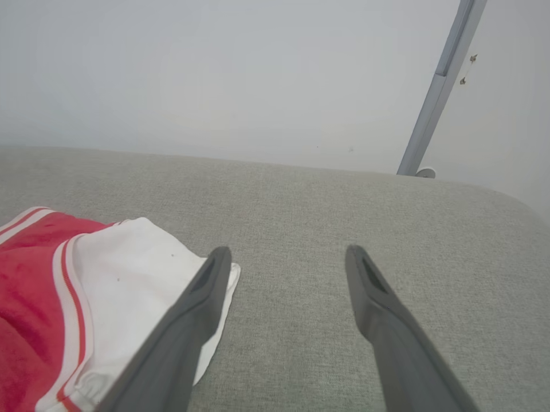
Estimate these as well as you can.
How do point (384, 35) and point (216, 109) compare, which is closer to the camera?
point (384, 35)
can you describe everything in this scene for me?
a red and white piece of fabric with striped trim lies on a grey, textured surface at the left. two dark gripper fingers reach in from the bottom, and behind the surface there's a plain pale wall with a slanted grey bar at the upper right.
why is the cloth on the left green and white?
it's actually red and white, not green and white.
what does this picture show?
it shows a gripper over a grey fabric-like surface with a red and white cloth lying on it, in front of a pale wall.
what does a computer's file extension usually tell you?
it usually tells you what type of file it is, like .txt for plain text.
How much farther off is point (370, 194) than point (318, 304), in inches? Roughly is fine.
5 inches
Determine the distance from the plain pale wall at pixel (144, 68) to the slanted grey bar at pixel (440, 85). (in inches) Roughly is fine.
20 inches
